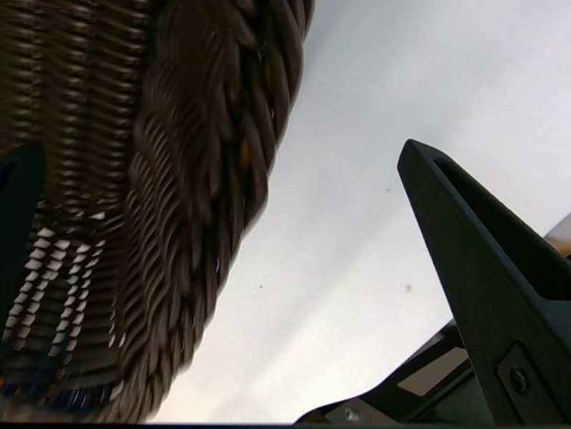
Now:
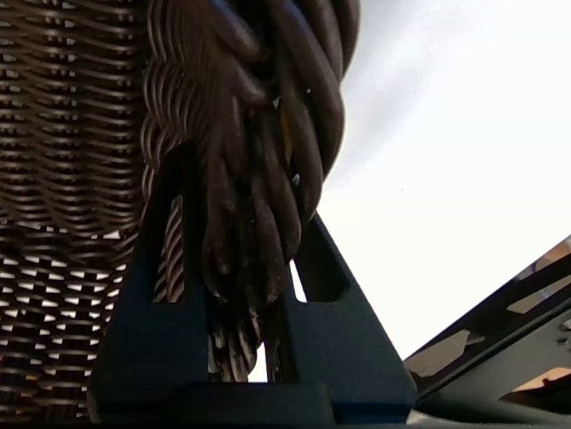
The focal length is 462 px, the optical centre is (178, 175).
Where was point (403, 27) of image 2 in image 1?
[386, 61]
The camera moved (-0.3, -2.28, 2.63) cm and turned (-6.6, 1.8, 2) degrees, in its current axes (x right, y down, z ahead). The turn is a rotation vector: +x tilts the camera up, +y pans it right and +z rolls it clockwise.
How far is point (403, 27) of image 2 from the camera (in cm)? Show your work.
Same point in image 1: (386, 61)
Lens distortion: small
With the camera's turn undone = (386, 61) rotated by (6.6, -1.8, -2) degrees = (371, -3)
Disparity in x = 371 - 403 = -32 px
Pixels from centre = 371 - 178 = 193 px
Depth = (focal length × move right - pixels from centre × move ahead) / disparity = (462 × (-0.3) - 193 × 2.63) / (-32) = (-138.6 - 507.59) / (-32) = -646.19 / (-32) = 20.2 cm
